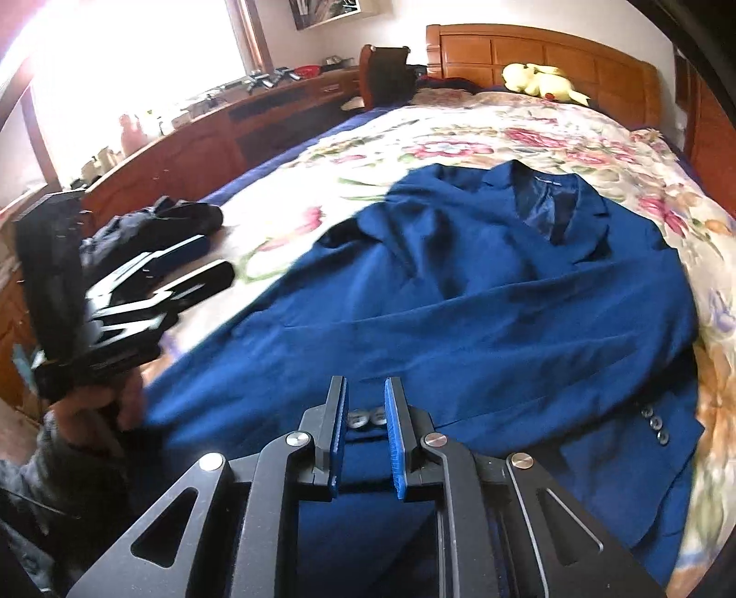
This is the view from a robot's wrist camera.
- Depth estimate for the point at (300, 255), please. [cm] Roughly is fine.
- About 34cm
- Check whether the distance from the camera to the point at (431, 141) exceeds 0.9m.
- No
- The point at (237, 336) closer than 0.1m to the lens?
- No
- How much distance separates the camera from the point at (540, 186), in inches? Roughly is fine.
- About 14in
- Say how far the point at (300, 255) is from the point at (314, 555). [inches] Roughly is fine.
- About 12in
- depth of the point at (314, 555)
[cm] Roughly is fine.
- About 12cm
